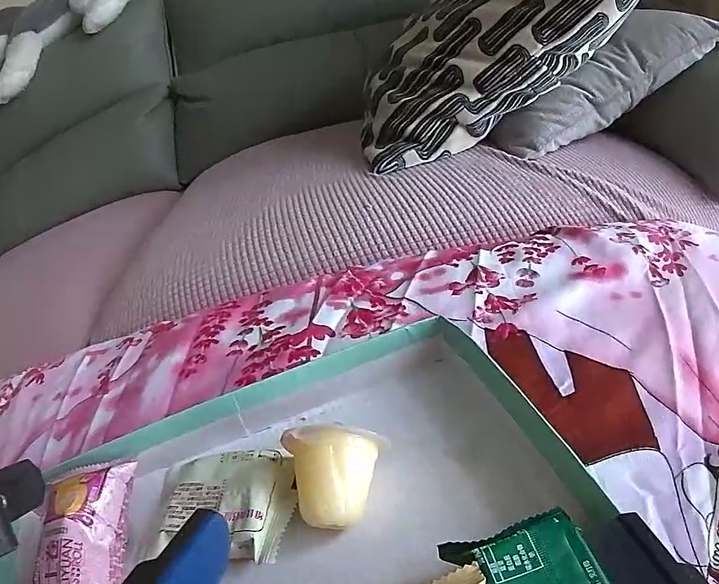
the surface at (470, 145) depth	49.3 cm
the surface at (273, 519) camera range	16.8 cm
depth to the surface at (645, 543)	6.8 cm
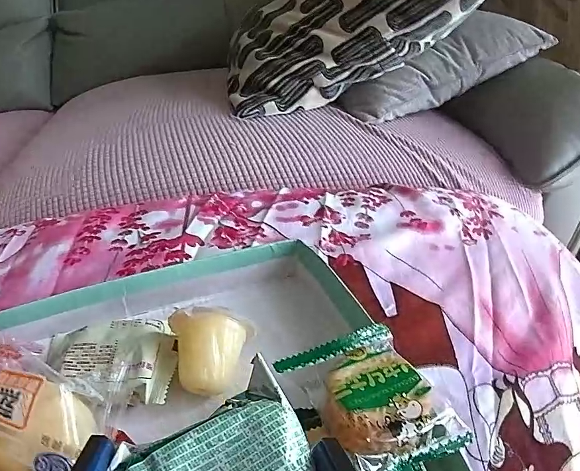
the surface at (93, 97) depth	70.8 cm
the surface at (385, 185) camera range	42.5 cm
depth to the surface at (51, 73)	78.6 cm
